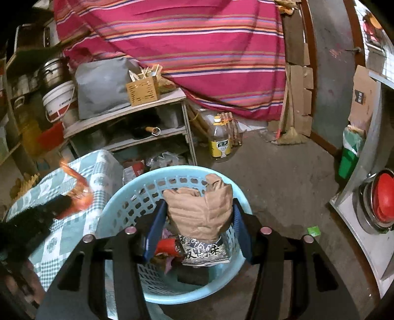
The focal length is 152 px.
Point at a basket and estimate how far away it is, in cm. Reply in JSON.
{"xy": [118, 209], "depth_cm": 25.2}
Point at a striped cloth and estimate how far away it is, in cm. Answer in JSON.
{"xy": [197, 54], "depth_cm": 86.7}
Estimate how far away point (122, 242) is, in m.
0.061
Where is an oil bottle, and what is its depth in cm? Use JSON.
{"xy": [219, 140], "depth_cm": 105.3}
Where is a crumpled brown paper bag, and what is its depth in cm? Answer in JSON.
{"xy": [201, 209], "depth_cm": 10.2}
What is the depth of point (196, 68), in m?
0.922
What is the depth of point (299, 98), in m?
1.133
